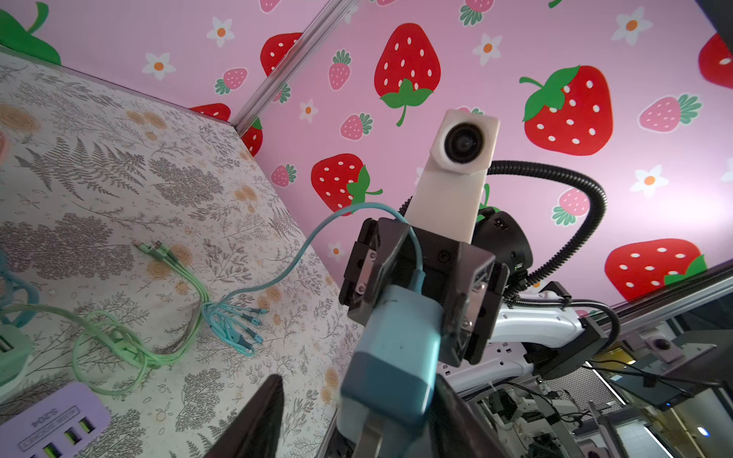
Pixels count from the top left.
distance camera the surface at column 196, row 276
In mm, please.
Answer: 409 mm
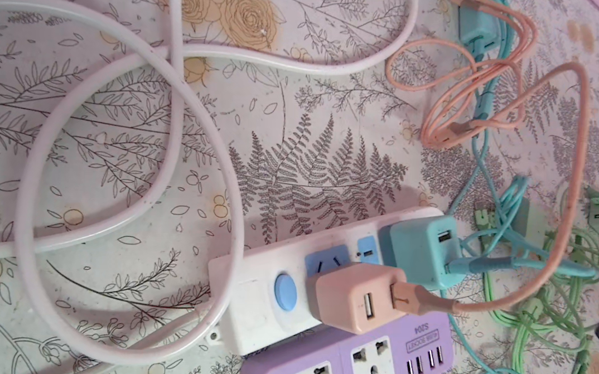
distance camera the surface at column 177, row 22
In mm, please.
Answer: 227 mm
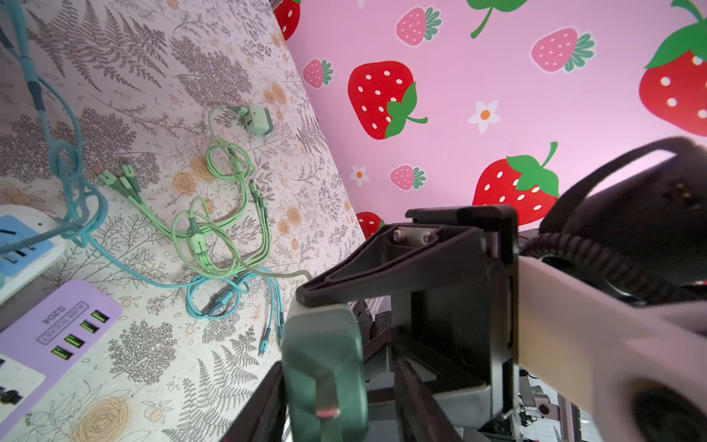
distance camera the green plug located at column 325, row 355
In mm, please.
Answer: 79 mm
